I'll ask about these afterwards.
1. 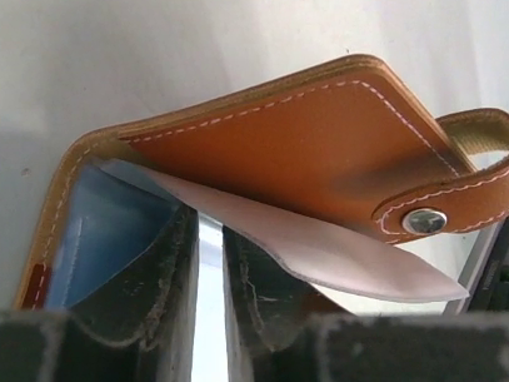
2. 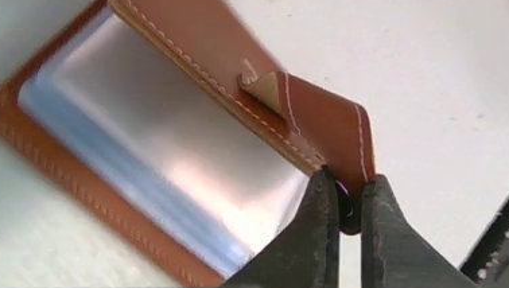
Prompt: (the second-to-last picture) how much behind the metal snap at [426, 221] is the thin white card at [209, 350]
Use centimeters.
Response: 4.5

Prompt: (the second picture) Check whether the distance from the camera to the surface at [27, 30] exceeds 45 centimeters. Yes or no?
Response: No

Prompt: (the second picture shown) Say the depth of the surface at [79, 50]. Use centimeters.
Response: 19.0

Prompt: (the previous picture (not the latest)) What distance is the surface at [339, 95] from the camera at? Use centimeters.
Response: 9.2

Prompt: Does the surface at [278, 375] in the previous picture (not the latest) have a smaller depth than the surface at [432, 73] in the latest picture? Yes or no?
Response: Yes

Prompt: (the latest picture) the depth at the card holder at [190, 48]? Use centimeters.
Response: 15.2

